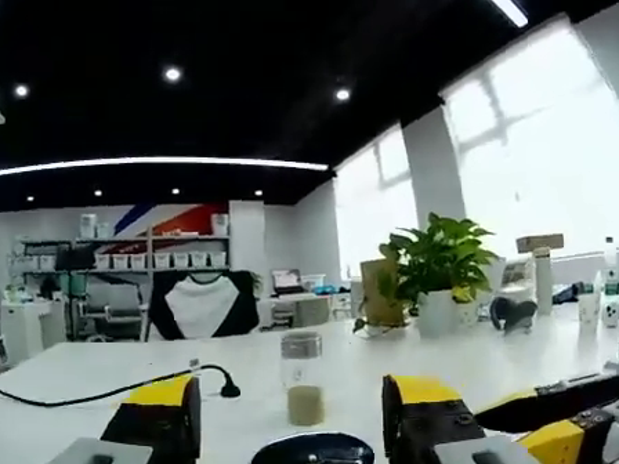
Find the depth of pixel (477, 90). I need it in cm. Digits only.
215
Q: distance between pixel (347, 100) and pixel (451, 111) (cm)? Digits only.
121
Check whether the distance from the camera to pixel (451, 111) is below 200 centimetres.
No.
Which object has the greater depth, pixel (445, 113) or pixel (347, 100)?
pixel (347, 100)
Between pixel (364, 10) and pixel (477, 90), what's the distance (cm)? Digits only.
124
Give the 3D distance separating pixel (413, 141) and pixel (445, 113). I need it in cm. Digits only.
51
closest to cam between pixel (364, 10) and pixel (413, 141)?
pixel (364, 10)
